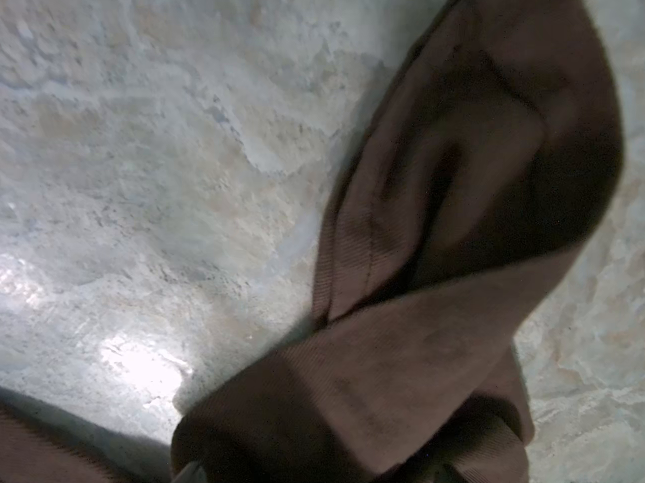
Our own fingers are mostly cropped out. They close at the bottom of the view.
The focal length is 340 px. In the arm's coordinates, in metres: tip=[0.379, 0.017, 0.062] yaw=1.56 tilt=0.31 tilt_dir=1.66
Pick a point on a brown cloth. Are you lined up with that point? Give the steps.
Brown cloth: at (471, 198)
Spot straight below the gripper: (280, 373)
Gap right in the picture ≈ 0.065 m
Gap up in the picture ≈ 0.063 m
Picture right, in the arm's axes = (cos(yaw), sin(yaw)) = (cos(1.56), sin(1.56)) = (0.011, 1.000)
Picture up, in the arm's axes = (-sin(yaw), cos(yaw)) = (-1.000, 0.011)
Move = gap right · picture right + gap up · picture up = 0.065 · (0.011, 1.000) + 0.063 · (-1.000, 0.011) = (-0.062, 0.066) m
Goal = tip + move = (0.379, 0.017) + (-0.062, 0.066) = (0.317, 0.083) m
Length of the move = √((-0.062)² + 0.066²) = 0.091 m
Lined up (within 0.02 m)? 0.091 ≥ 0.02, so no
